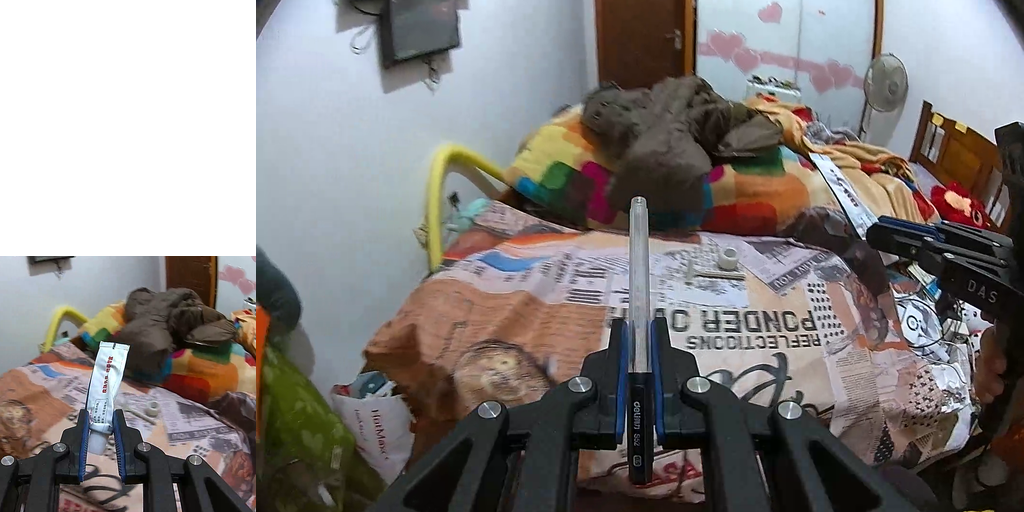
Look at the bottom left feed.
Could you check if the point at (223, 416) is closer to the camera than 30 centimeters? no
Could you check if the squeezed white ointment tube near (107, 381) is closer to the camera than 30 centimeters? yes
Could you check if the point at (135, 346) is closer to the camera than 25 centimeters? no
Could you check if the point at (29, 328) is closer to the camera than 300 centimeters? yes
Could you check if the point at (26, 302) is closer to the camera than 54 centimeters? no
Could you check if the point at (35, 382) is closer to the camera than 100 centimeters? yes
